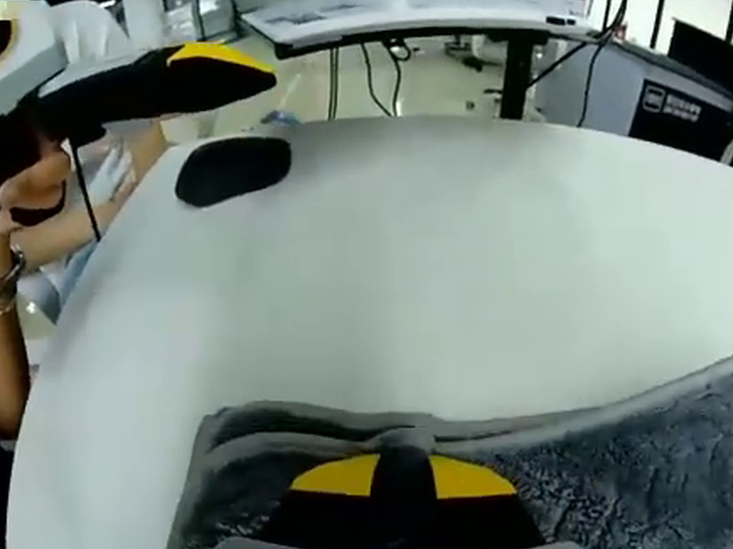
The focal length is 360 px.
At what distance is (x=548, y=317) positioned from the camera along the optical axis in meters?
0.163

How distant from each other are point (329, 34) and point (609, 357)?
0.226m

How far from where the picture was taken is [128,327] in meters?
0.176

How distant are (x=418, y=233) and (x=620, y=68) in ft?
6.617

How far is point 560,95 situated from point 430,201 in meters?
2.360

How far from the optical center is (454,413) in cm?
13.4

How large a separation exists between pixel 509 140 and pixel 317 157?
0.177 m

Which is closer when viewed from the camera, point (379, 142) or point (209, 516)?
point (209, 516)

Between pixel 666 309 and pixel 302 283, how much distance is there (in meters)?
0.217

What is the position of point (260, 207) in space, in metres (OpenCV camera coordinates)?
(-0.075, -0.047, 0.241)

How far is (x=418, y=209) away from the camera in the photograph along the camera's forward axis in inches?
8.97

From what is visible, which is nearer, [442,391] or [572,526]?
[572,526]

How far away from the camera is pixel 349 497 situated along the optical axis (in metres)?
0.077

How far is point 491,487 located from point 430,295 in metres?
0.110

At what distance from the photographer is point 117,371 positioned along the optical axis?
155 mm

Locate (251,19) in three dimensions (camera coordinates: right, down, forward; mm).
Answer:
(-104, -223, 241)

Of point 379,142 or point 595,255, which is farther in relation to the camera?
point 379,142

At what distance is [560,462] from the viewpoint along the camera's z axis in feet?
0.335

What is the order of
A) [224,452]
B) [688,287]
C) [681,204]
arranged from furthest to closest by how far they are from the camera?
1. [681,204]
2. [688,287]
3. [224,452]

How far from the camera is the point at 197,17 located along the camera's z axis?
13.381 feet

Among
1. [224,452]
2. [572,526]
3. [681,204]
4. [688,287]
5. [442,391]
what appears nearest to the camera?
[572,526]

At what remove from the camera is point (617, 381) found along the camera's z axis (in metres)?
0.134

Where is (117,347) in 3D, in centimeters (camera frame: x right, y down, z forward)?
(-14.5, 3.9, 16.6)
